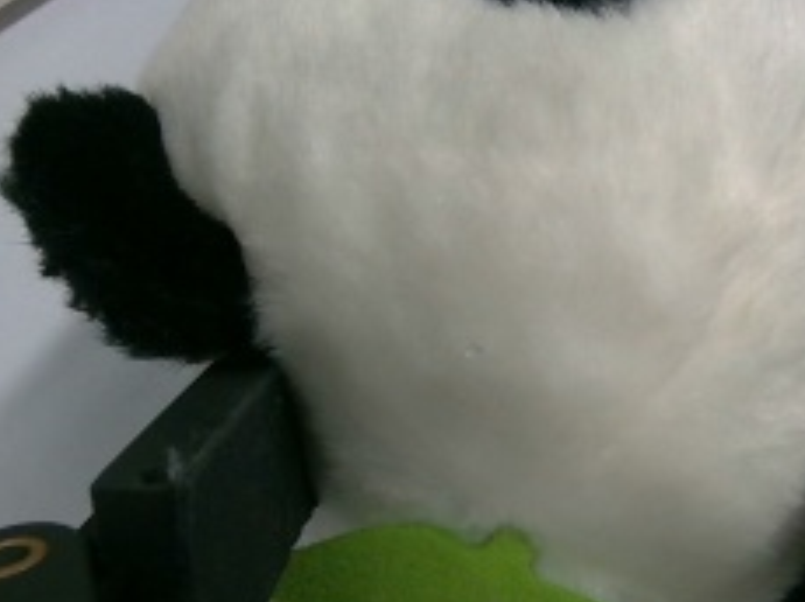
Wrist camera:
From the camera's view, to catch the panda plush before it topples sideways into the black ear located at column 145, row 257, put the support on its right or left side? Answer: left
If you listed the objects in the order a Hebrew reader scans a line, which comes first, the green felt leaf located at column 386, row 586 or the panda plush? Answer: the panda plush
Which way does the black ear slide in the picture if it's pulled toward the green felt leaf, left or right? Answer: right
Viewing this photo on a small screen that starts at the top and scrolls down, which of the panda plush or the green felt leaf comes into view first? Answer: the panda plush
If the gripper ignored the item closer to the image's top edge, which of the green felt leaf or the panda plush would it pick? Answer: the green felt leaf
